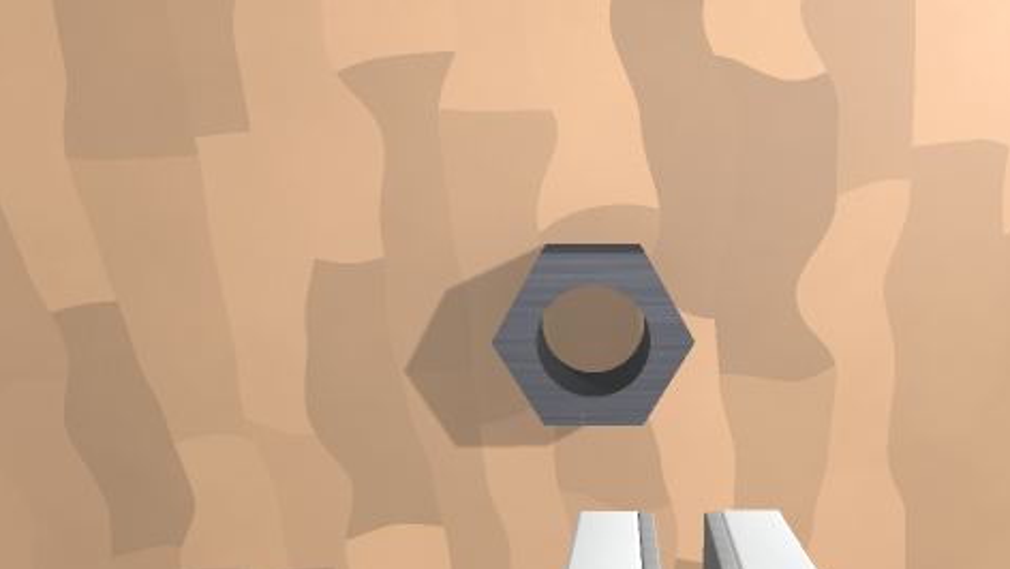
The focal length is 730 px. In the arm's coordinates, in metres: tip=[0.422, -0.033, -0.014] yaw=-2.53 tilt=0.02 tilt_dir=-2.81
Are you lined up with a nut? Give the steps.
Nut: pixel (604, 388)
Spot straight below the gripper: (643, 402)
Error right in the image: about -0.010 m
Error up in the image: about 0.008 m
Image right, in the arm's axes = (cos(yaw), sin(yaw)) = (cos(-2.53), sin(-2.53)) = (-0.819, -0.574)
Image up, in the arm's axes = (-sin(yaw), cos(yaw)) = (0.574, -0.819)
Move = error right * image right + error up * image up = -0.010 * (-0.819, -0.574) + 0.008 * (0.574, -0.819) = (0.013, -0.001) m
Target = tip + move = (0.422, -0.033) + (0.013, -0.001) = (0.435, -0.034) m
Length of the move = sqrt(0.013^2 + (-0.001)^2) = 0.013 m
Lined up (within 0.02 m)? 0.013 < 0.02, so yes
